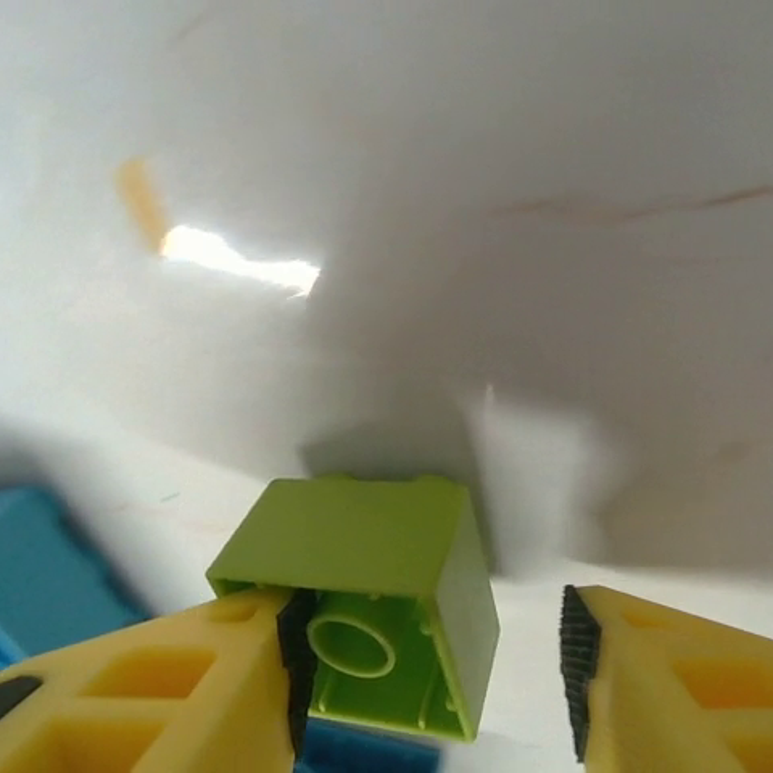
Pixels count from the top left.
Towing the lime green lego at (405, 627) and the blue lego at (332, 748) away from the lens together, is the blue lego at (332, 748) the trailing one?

no

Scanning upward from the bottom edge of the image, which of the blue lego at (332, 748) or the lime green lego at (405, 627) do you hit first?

the blue lego

